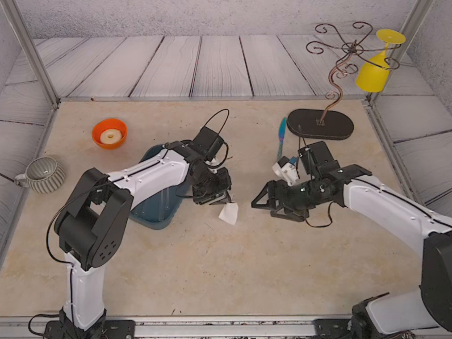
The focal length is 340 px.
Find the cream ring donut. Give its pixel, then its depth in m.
(108, 136), 1.076 m
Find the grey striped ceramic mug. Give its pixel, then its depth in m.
(36, 177), 1.008 m
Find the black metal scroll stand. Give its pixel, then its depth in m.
(328, 124), 1.129 m
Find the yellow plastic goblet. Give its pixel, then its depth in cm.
(373, 76), 98.8 cm
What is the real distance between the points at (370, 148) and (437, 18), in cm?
41.9
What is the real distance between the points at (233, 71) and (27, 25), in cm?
67.7
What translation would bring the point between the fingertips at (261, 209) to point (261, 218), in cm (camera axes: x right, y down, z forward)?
1.9, 4.7, 9.3
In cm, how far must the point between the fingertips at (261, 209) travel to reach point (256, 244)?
11.2
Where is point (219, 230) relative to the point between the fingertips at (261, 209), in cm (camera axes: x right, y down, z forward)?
-10.1, 7.2, 6.6
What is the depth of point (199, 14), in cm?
102.8
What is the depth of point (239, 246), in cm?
88.5
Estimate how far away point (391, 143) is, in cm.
115.8
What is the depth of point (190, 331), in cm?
75.9
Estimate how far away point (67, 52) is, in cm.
112.3
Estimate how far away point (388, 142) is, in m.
1.16
